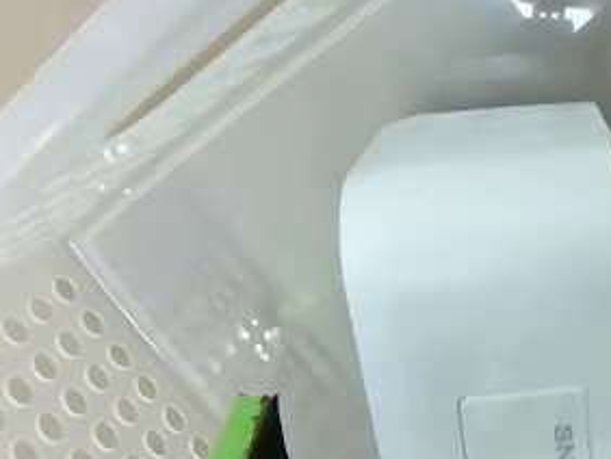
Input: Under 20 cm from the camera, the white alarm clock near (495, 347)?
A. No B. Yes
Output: B.
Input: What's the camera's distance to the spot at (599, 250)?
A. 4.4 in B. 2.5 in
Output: A.
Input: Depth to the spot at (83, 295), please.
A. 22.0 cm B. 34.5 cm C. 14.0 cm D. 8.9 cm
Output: A.
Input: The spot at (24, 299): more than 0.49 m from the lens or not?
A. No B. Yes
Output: A.
